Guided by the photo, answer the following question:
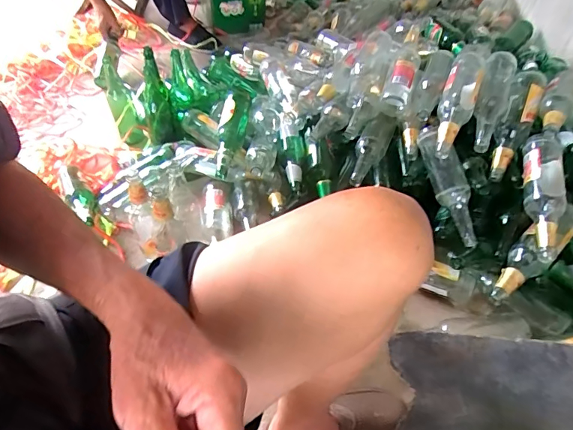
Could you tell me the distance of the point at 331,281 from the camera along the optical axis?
0.360 metres

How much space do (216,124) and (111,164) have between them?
33.0 cm

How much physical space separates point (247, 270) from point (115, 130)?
1.174 metres

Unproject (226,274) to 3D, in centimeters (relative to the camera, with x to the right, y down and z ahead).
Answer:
(-5.3, 5.2, 37.8)

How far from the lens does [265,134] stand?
100.0cm

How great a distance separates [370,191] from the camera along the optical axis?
1.311 ft

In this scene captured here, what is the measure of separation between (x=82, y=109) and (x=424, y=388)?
144.1 centimetres

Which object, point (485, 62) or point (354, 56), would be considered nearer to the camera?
point (485, 62)

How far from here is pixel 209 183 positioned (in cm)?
111.5

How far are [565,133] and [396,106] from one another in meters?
0.375

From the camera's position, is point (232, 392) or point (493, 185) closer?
point (232, 392)

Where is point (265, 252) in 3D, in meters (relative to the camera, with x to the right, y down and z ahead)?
(-0.018, 0.033, 0.380)

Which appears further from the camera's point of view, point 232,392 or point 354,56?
point 354,56

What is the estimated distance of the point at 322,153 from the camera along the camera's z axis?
1.113 metres

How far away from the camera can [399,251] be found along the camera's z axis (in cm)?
36.1

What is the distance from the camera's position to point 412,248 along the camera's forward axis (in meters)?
0.366

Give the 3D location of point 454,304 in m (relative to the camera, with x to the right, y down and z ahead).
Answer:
(0.366, 0.195, 0.942)

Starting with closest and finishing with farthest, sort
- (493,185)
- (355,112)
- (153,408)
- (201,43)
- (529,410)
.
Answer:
(153,408)
(529,410)
(493,185)
(355,112)
(201,43)

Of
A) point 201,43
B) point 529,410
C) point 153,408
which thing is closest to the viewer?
point 153,408

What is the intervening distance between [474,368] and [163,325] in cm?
40.5

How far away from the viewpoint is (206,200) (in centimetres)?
109.6

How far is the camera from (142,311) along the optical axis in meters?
0.276

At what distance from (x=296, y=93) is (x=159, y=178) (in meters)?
0.428
